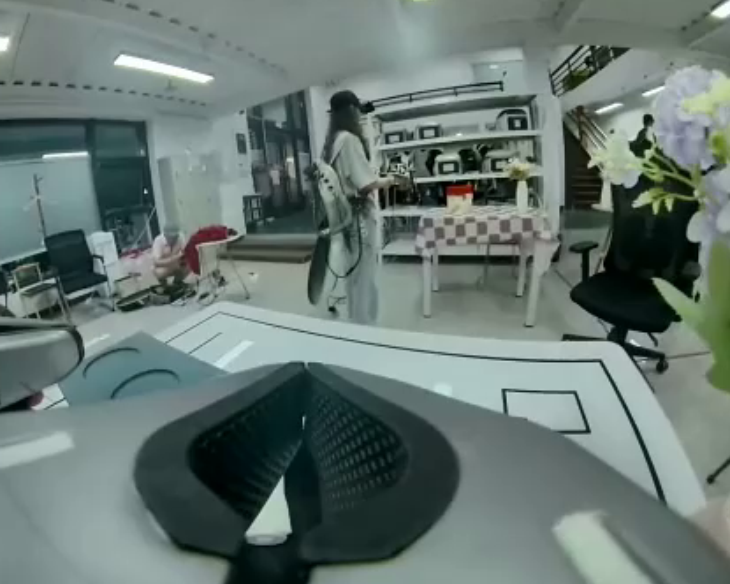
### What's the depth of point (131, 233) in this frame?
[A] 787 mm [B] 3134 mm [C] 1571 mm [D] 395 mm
B

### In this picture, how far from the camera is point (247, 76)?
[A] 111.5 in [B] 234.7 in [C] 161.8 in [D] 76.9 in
A

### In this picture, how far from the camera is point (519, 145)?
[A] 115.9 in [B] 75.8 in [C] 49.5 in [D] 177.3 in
A

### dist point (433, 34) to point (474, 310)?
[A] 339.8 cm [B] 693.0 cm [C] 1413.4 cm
A

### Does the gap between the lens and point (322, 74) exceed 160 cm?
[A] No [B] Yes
B

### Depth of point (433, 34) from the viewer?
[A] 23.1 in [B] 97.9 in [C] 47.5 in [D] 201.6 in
B

